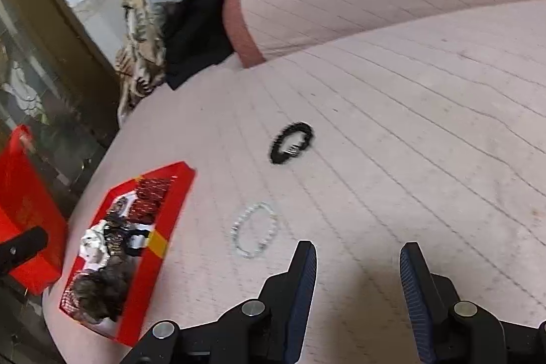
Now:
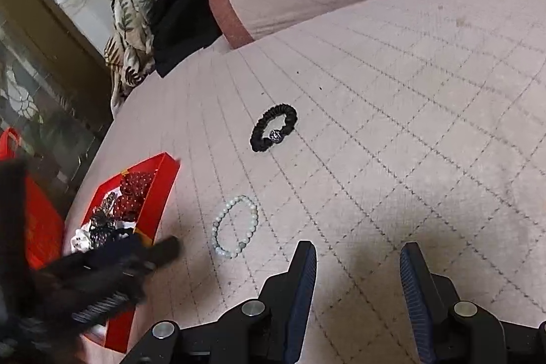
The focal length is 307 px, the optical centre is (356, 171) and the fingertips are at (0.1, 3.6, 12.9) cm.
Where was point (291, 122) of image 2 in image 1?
[308, 139]
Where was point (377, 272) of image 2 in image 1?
[383, 272]
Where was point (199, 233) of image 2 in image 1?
[218, 237]
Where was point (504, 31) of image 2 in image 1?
[501, 63]
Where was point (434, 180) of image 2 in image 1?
[438, 191]
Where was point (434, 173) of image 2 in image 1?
[437, 185]
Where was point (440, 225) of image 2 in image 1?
[442, 228]
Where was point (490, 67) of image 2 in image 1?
[487, 96]
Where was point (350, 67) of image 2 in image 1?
[362, 92]
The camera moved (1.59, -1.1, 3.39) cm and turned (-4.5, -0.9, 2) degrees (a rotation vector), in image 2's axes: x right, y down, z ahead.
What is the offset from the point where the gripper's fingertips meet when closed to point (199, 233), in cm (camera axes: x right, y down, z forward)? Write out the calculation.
Match in image 1: (218, 237)
Lens distortion: too large to triangulate
Depth ≈ 27.6 cm
Right of the camera ≈ -15.9 cm
Down from the camera ≈ 6.3 cm
Offset = (right, down, depth) - fingertips = (-15.9, 6.3, 27.6) - (0.1, 3.6, 12.9) = (-16.0, 2.7, 14.7) cm
Between the fingers? no
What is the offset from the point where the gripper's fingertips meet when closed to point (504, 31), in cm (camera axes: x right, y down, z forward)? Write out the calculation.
Match in image 1: (501, 63)
Lens distortion: too large to triangulate
Depth ≈ 25.5 cm
Right of the camera ≈ 14.7 cm
Down from the camera ≈ -13.8 cm
Offset = (right, down, depth) - fingertips = (14.7, -13.8, 25.5) - (0.1, 3.6, 12.9) = (14.6, -17.4, 12.6) cm
Between the fingers? no
